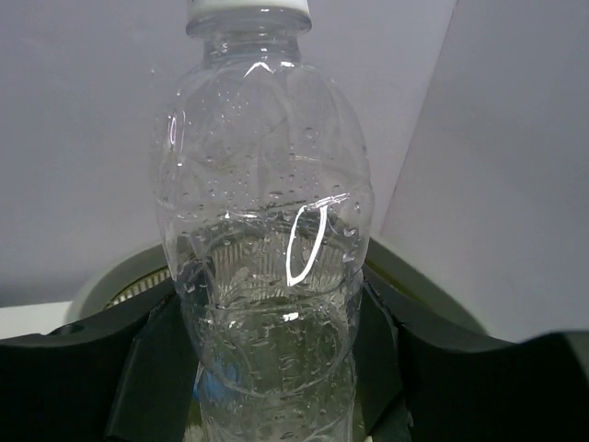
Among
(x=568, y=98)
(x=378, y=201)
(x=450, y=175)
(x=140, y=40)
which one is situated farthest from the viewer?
(x=378, y=201)

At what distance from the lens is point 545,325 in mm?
409

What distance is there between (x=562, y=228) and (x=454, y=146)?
201 mm

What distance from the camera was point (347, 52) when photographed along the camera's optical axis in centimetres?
51.0

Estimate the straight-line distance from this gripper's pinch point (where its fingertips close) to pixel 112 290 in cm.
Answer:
16.5

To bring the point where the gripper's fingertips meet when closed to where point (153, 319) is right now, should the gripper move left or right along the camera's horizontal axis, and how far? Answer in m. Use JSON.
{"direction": "left", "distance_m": 0.027}

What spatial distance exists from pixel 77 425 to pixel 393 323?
0.064 metres

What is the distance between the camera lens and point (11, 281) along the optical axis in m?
0.571

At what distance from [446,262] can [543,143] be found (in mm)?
228

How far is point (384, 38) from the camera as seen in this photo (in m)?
0.513

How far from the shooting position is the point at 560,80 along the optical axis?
0.377m

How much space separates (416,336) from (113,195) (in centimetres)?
55.4

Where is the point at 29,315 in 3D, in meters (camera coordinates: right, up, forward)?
(-0.419, -0.140, 0.563)

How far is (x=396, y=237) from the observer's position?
70.1 centimetres

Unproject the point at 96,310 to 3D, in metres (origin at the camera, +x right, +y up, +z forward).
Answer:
(-0.133, -0.056, 0.240)

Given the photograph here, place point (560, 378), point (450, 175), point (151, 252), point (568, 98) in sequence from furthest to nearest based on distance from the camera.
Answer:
point (450, 175), point (568, 98), point (151, 252), point (560, 378)

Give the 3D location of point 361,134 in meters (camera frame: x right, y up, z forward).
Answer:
(0.110, 0.151, 0.594)

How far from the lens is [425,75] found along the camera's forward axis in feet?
1.858

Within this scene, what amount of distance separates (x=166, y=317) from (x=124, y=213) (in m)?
0.523

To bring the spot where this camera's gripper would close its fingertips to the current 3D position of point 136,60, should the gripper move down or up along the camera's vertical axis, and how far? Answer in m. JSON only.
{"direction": "up", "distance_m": 0.222}

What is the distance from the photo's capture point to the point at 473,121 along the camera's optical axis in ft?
1.625

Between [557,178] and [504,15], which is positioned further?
[504,15]

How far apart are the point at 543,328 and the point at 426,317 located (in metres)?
0.423

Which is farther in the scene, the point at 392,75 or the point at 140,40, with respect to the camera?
the point at 392,75

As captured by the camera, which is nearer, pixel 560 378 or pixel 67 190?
pixel 560 378

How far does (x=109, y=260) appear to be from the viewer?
0.598m

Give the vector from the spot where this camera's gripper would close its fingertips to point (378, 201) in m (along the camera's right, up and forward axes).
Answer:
(0.169, 0.066, 0.548)
